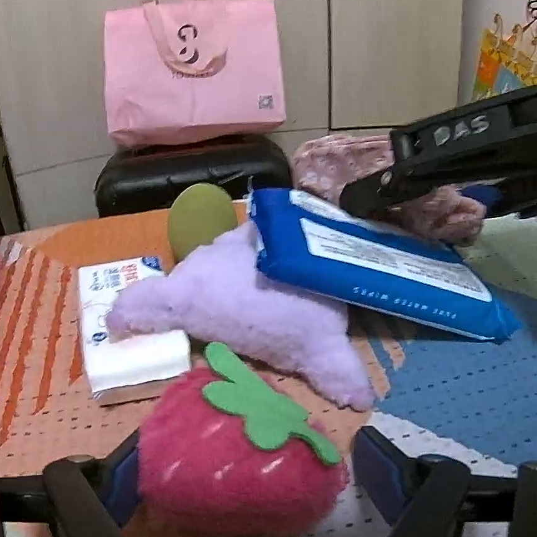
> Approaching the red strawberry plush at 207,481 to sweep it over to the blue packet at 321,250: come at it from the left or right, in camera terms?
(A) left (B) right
A
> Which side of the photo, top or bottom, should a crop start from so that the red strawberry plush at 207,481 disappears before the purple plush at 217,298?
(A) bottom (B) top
A
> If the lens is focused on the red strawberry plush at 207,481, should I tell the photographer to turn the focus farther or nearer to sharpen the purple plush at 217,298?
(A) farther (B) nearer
A
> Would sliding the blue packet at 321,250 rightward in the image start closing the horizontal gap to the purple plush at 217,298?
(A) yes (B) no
B
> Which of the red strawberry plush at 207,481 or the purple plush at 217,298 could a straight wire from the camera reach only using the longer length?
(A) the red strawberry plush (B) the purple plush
B
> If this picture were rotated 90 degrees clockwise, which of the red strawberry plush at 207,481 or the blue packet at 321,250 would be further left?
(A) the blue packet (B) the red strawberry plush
B
